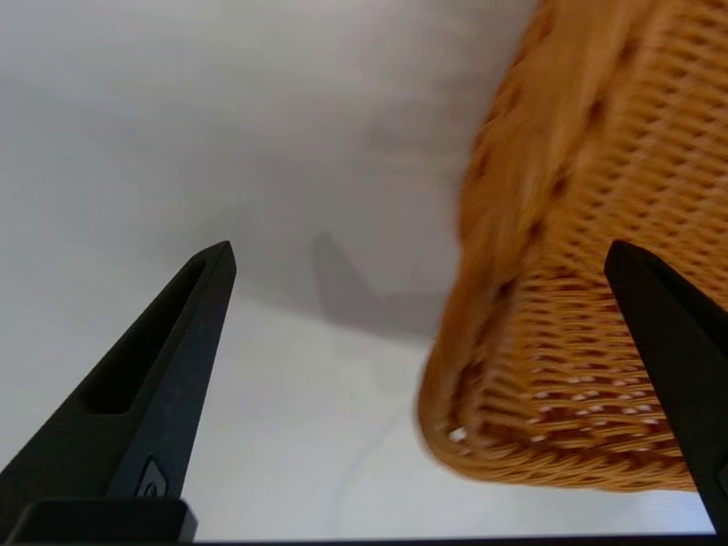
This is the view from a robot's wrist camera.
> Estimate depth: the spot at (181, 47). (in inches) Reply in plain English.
In this image, the depth of the spot at (181, 47) is roughly 6 inches.
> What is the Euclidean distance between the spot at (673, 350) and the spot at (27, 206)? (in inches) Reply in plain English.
Going straight from the spot at (673, 350) to the spot at (27, 206) covers 7 inches.
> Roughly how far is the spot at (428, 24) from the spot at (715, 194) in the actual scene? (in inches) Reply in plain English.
Going straight from the spot at (428, 24) to the spot at (715, 194) covers 6 inches.
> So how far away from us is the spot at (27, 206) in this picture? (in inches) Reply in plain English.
From the lens, the spot at (27, 206) is about 7 inches away.
